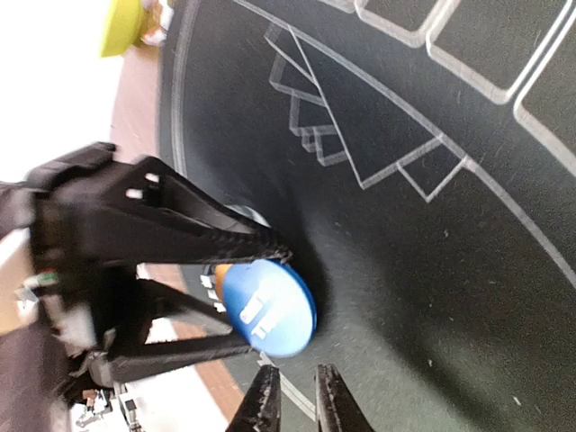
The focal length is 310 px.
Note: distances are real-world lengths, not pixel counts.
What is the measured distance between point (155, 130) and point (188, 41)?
0.096 m

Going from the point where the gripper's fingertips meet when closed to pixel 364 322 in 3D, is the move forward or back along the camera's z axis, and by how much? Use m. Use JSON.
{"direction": "forward", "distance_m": 0.018}

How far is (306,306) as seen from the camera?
117mm

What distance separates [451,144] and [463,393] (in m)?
0.082

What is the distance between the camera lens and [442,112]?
0.083m

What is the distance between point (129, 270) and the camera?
0.471ft

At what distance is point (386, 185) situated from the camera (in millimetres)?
100

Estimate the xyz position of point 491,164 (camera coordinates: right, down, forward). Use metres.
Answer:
(0.057, -0.014, 0.074)

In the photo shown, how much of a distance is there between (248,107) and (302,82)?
3.9 cm

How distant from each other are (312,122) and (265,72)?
0.147 feet

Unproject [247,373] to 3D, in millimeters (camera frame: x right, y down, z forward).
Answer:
(-28, 100, 173)

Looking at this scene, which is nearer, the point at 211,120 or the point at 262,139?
the point at 262,139

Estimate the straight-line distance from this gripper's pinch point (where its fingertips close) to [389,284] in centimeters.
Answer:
4.5

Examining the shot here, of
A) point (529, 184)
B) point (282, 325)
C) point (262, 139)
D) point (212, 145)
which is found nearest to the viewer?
point (529, 184)

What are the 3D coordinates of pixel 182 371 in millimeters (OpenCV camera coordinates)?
(-112, 161, 270)

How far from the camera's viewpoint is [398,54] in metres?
0.091

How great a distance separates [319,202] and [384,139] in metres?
0.038

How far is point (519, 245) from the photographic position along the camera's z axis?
2.71 inches

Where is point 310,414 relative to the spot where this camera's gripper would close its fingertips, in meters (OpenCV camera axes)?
(0.008, 0.049, 0.043)

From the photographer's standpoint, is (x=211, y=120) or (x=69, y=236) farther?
(x=211, y=120)

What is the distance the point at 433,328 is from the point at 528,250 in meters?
0.040

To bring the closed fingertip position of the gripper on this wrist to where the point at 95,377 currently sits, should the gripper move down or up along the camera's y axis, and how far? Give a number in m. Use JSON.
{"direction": "down", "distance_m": 0.025}

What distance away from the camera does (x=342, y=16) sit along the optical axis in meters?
0.105

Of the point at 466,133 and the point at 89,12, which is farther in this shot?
the point at 89,12

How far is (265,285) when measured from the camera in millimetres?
126

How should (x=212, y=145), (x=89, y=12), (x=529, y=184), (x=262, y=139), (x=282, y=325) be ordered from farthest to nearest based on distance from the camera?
(x=89, y=12)
(x=212, y=145)
(x=262, y=139)
(x=282, y=325)
(x=529, y=184)

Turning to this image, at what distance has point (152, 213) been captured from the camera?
3.69 inches
